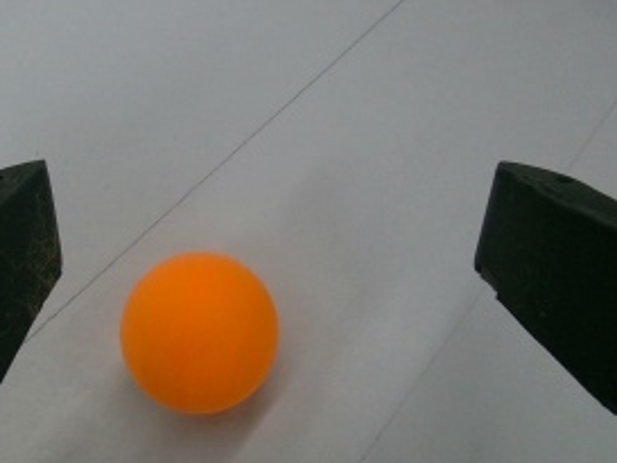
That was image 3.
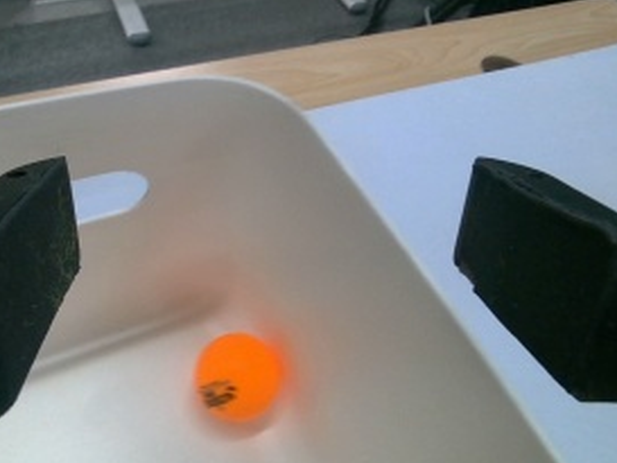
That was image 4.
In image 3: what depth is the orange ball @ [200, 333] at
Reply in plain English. Seen from the camera, the orange ball @ [200, 333] lies at a depth of 11.0 centimeters.
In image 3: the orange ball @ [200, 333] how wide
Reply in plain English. The width of the orange ball @ [200, 333] is 3.8 centimeters.
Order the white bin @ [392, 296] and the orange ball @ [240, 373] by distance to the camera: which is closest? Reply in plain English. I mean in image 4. Out of the white bin @ [392, 296] and the orange ball @ [240, 373], closest to the camera is the white bin.
